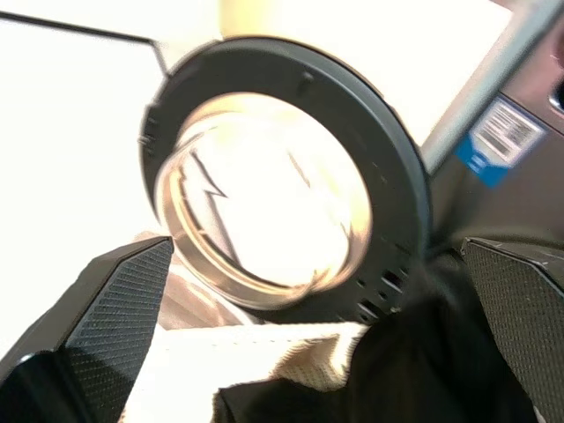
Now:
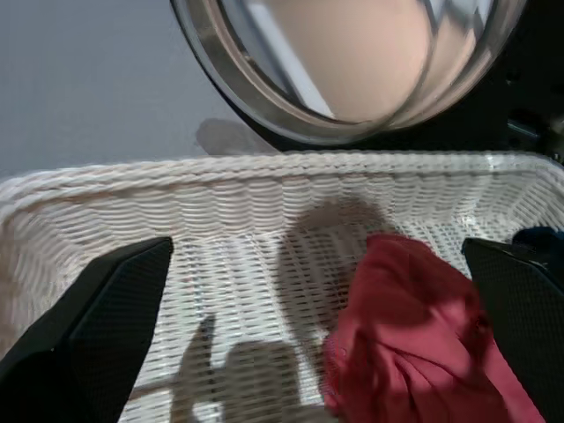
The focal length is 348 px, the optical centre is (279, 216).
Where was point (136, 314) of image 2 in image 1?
on the gripper
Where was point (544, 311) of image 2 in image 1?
on the gripper
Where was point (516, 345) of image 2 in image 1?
on the gripper
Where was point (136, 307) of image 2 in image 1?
on the gripper
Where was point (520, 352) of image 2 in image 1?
on the gripper
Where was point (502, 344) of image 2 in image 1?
on the gripper
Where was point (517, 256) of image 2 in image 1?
on the gripper
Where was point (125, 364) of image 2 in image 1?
on the gripper
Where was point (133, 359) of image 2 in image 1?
on the gripper
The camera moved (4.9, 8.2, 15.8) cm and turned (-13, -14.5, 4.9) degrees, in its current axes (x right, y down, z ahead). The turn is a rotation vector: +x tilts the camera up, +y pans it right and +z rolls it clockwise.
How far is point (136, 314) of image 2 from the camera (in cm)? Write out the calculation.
In image 1: it moves with the camera, so can't triangulate
Depth ≈ 8.5 cm
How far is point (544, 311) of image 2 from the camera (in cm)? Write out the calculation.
In image 1: it moves with the camera, so can't triangulate
Depth ≈ 7.9 cm
